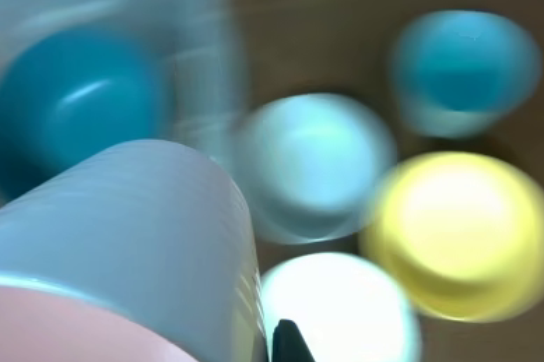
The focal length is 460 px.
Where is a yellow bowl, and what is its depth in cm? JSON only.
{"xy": [463, 236], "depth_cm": 35.9}
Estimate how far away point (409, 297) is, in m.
0.356
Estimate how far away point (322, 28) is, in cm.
43.0
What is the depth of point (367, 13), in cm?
42.2
